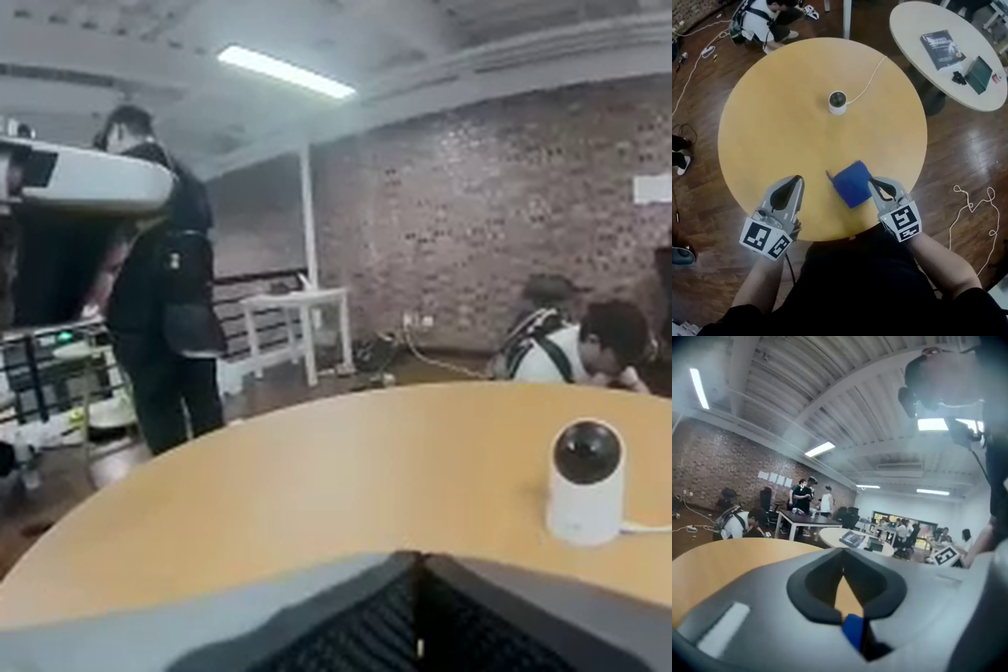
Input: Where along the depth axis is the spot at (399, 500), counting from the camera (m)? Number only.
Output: 0.5
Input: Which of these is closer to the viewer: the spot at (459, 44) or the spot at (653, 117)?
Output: spot at (653, 117)
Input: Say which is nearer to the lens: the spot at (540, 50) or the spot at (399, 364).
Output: spot at (540, 50)
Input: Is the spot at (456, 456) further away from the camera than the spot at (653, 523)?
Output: yes
